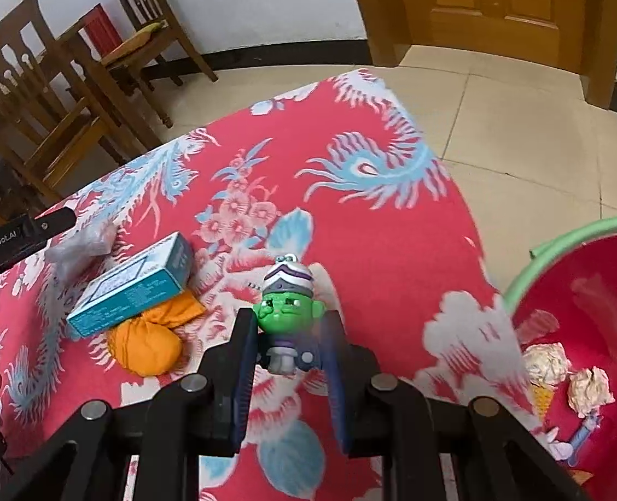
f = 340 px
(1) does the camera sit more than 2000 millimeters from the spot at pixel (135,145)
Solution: No
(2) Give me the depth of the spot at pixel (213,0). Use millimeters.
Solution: Roughly 1266 millimeters
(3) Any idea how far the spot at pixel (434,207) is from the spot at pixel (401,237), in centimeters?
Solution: Roughly 2.8 centimeters
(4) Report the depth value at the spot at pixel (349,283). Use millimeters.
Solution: Roughly 178 millimeters
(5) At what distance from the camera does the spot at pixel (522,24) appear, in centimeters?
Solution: Roughly 88.2 centimeters
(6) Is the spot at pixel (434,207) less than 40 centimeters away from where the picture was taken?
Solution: Yes
